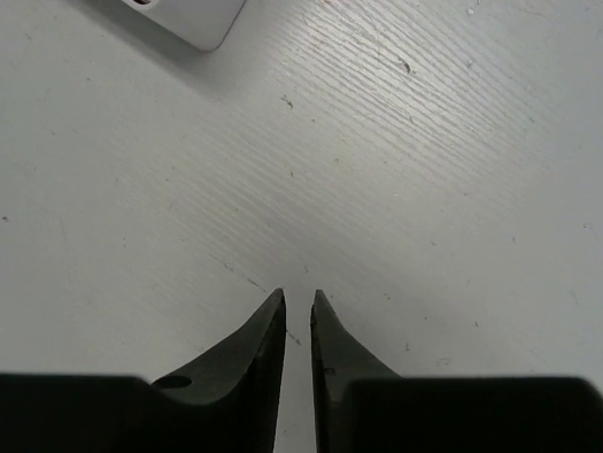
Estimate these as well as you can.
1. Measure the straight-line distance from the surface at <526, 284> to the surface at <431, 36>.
13.5 cm
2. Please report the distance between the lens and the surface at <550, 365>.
23.3 cm
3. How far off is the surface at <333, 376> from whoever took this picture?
7.9 cm
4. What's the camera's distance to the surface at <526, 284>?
23.0 cm
